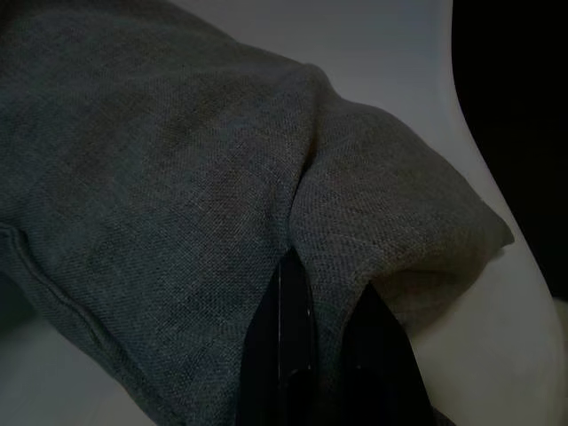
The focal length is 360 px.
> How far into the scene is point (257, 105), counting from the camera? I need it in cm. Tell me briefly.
Relative to the camera, point (257, 105) sits at a depth of 13.3 centimetres.
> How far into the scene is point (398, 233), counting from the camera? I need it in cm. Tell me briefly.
Relative to the camera, point (398, 233) sits at a depth of 9.4 centimetres.
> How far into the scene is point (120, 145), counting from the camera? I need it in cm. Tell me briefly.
Relative to the camera, point (120, 145) sits at a depth of 12.9 centimetres.
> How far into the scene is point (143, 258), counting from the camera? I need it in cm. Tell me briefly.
Relative to the camera, point (143, 258) sits at a depth of 11.2 centimetres.
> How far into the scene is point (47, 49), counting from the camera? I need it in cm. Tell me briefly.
Relative to the camera, point (47, 49) sits at a depth of 15.4 centimetres.
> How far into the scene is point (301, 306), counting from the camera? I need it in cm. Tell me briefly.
Relative to the camera, point (301, 306) sits at a depth of 7.6 centimetres.
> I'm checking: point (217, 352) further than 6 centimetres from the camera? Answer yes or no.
yes
